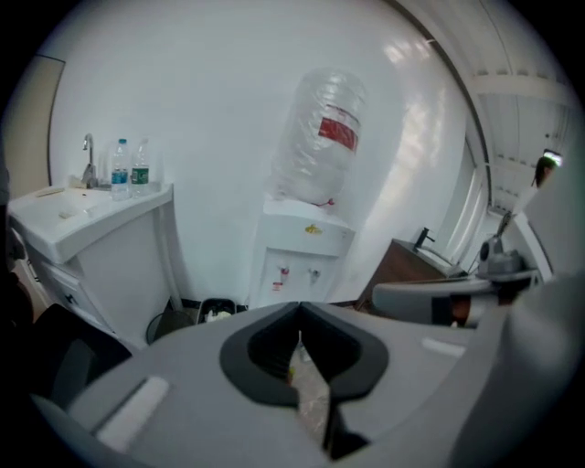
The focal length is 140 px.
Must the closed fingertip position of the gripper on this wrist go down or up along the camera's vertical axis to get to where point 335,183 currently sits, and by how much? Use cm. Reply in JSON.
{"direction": "up", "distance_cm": 21.7}

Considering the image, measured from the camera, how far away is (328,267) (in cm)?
46.8

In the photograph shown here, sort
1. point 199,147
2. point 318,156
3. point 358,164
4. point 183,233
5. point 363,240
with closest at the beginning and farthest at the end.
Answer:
point 318,156 < point 199,147 < point 183,233 < point 358,164 < point 363,240

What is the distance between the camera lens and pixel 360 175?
2.165ft

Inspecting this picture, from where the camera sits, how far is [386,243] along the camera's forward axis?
3.083ft

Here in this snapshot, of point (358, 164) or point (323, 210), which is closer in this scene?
point (323, 210)

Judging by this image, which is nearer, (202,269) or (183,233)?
(183,233)

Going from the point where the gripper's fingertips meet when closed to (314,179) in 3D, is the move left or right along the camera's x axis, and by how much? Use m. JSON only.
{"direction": "right", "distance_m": 0.054}

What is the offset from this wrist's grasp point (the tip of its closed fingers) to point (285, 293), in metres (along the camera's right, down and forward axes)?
(-0.041, 0.174, 0.389)

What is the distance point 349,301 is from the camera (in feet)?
3.74

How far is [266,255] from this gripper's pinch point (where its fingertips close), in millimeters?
293

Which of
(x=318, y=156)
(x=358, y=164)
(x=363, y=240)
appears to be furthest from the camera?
(x=363, y=240)

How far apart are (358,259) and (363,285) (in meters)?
0.35

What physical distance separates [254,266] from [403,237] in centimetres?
117.4

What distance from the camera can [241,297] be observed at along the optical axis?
2.535 feet

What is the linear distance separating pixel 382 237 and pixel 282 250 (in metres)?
0.84

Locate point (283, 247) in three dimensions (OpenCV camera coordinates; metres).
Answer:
(-0.030, 0.037, 0.382)

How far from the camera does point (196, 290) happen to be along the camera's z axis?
67.9cm

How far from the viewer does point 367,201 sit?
29.18 inches

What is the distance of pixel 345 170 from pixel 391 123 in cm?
59.5

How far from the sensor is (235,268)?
67.7 centimetres

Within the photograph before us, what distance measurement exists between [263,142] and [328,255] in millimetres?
490

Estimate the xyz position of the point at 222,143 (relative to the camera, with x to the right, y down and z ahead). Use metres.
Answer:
(-0.276, -0.348, 0.440)

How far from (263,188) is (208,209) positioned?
253 millimetres

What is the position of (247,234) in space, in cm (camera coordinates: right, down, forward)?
(-21.8, 0.1, 61.7)

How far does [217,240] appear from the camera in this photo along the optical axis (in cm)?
59.4

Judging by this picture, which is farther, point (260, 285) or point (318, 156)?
point (260, 285)
